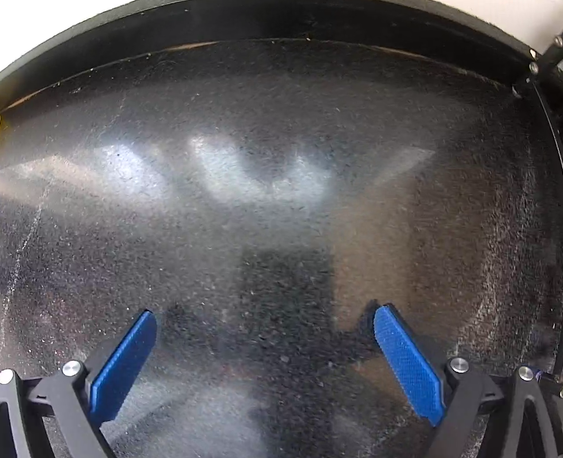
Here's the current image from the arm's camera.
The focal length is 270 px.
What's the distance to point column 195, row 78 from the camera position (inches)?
It's 7.1 in away.
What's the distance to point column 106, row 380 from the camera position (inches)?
It's 2.5 in away.
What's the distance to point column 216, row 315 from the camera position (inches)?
It's 6.0 in away.
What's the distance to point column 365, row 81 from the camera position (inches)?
It's 7.0 in away.
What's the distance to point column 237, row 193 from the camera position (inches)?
It's 6.5 in away.
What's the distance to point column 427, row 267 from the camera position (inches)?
It's 6.1 in away.
